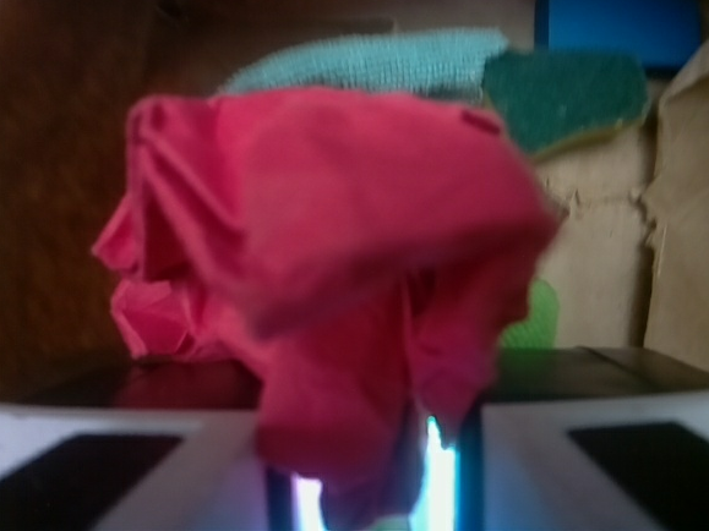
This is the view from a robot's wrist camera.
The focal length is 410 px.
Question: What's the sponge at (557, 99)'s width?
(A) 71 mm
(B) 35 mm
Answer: (B) 35 mm

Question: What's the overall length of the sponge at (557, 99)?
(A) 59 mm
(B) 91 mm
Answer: (A) 59 mm

